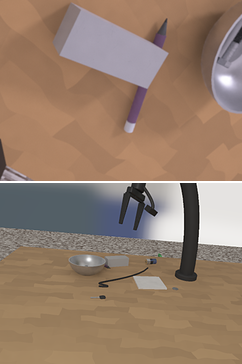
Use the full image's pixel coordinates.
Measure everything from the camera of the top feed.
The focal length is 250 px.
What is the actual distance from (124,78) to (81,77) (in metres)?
0.05

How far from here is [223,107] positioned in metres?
0.29

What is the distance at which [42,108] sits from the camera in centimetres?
26.4

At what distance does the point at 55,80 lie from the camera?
255 mm

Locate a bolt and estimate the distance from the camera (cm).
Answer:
[235,42], 30.8 cm

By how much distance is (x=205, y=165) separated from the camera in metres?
0.44

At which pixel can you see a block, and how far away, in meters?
[107, 47], 0.221 meters

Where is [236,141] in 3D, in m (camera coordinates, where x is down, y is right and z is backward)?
(0.083, 0.189, -0.439)

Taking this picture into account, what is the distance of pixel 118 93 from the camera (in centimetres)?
29.5

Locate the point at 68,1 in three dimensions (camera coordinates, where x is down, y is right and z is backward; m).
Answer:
(-0.082, -0.048, -0.223)

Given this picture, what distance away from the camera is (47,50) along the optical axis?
0.24m

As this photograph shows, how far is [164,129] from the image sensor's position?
356mm

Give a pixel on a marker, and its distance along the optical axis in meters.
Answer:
(141,90), 0.294 meters

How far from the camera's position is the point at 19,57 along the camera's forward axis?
0.23 meters
